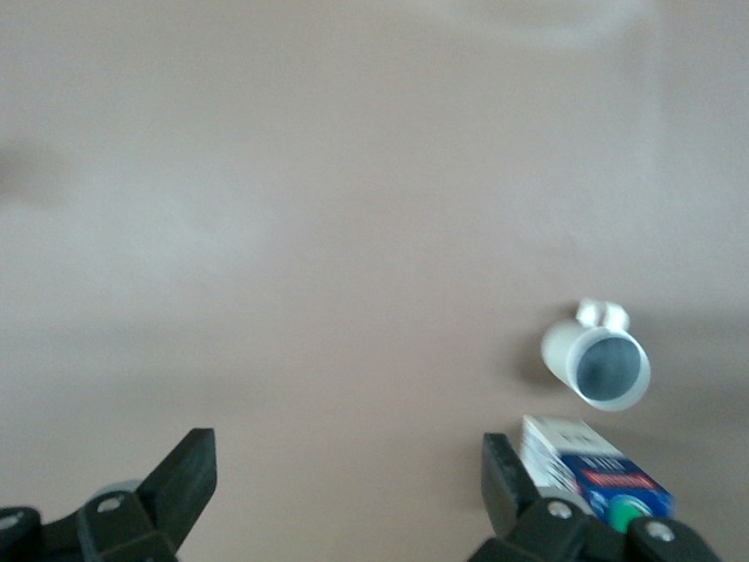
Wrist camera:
<question>By how much should the gripper move forward to bring its tips level with the milk seen at (591,475)?</question>
<answer>0.248 meters</answer>
<question>By how much, and which way, is the milk seen at (591,475) off to the side of the gripper?</question>
<answer>right: 0.210 meters</answer>
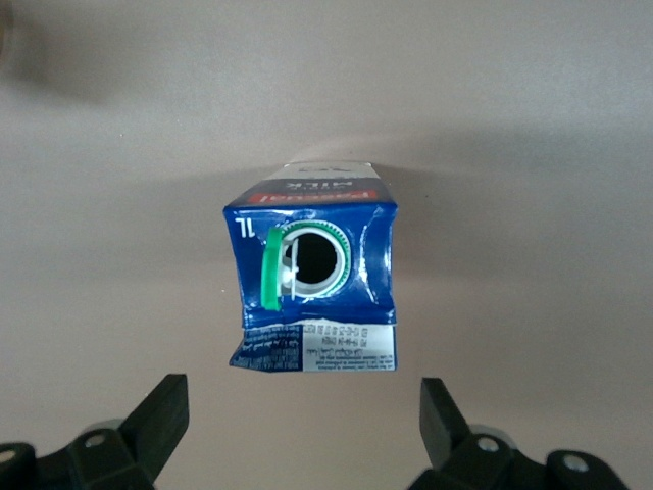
<question>By how much, and which way, is the carton seen at (311,277) off to the side of the gripper?</question>
<answer>right: 0.003 meters</answer>
